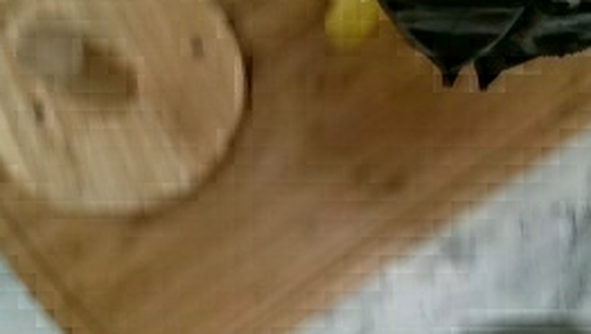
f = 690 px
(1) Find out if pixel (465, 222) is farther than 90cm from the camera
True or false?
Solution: false
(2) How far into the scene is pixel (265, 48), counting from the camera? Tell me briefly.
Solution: 39.9cm from the camera.
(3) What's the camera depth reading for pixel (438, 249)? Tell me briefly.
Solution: Looks like 38.9cm.
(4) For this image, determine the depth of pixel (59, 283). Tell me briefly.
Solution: Looks like 39.8cm.
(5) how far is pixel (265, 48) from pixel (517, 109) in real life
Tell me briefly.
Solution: I get 14.6cm.
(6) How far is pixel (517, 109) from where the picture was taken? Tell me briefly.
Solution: About 38.2cm.
